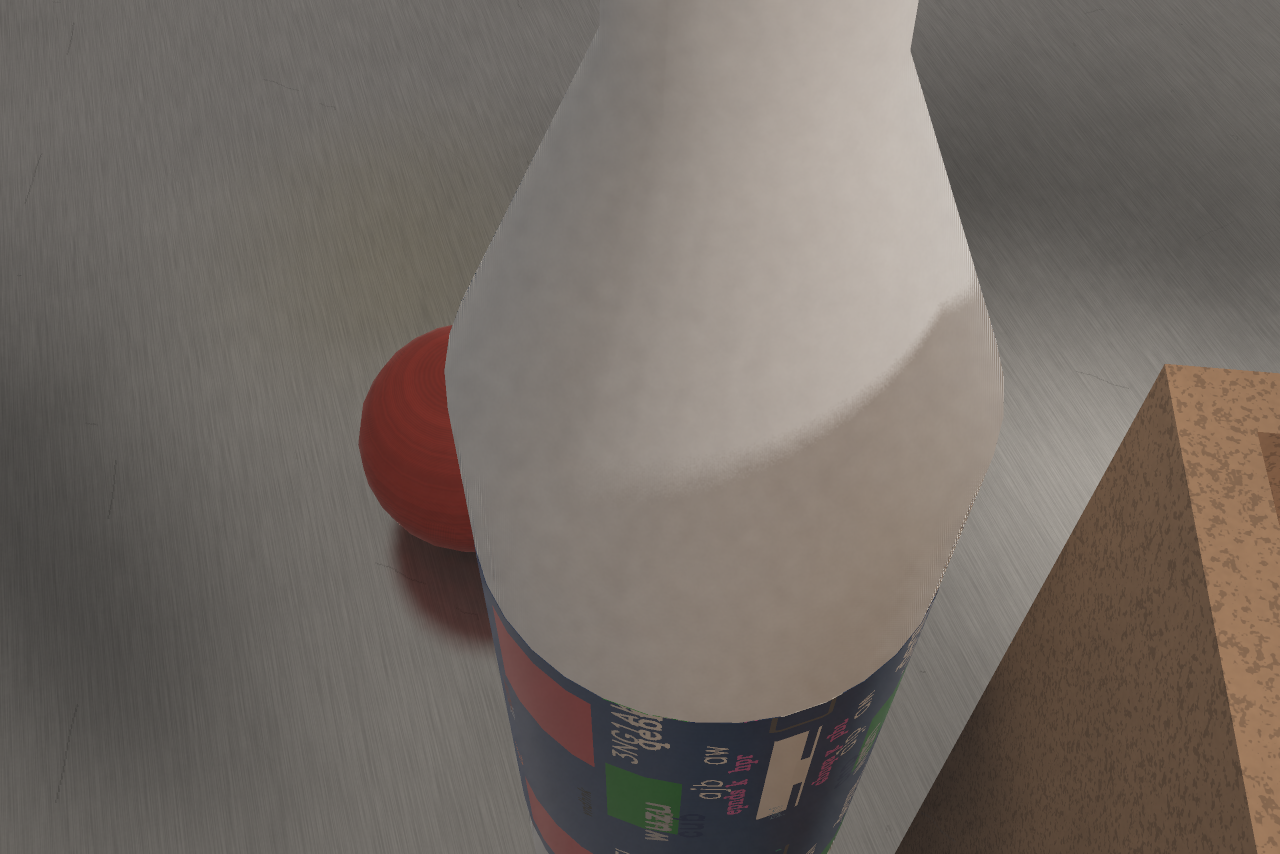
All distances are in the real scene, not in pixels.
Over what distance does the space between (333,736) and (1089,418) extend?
0.250m

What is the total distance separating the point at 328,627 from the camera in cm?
35.0

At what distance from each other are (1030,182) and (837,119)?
14.57 inches

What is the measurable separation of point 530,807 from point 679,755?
92mm

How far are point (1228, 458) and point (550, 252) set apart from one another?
7.2cm

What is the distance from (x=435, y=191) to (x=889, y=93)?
1.158 feet

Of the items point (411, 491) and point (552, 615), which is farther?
point (411, 491)

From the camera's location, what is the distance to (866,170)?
123 millimetres

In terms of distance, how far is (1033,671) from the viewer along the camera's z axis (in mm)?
162

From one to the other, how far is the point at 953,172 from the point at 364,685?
284 mm

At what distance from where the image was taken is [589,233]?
0.131 meters

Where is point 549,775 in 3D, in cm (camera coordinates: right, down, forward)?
(-1.6, 6.3, 22.3)

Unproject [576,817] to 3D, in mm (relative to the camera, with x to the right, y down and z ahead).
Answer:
(-12, 73, 230)

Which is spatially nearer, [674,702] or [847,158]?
[847,158]

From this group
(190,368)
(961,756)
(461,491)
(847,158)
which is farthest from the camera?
(190,368)

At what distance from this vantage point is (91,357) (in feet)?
1.338

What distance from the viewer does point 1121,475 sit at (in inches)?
5.30

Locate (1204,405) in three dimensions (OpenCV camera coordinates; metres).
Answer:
(0.056, -0.002, 0.121)

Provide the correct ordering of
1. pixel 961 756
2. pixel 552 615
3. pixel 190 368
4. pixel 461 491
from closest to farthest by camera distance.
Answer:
1. pixel 552 615
2. pixel 961 756
3. pixel 461 491
4. pixel 190 368

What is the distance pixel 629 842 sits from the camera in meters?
0.225

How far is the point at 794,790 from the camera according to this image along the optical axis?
8.09 inches

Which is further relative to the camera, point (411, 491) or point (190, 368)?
point (190, 368)

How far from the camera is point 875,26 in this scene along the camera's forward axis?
112mm
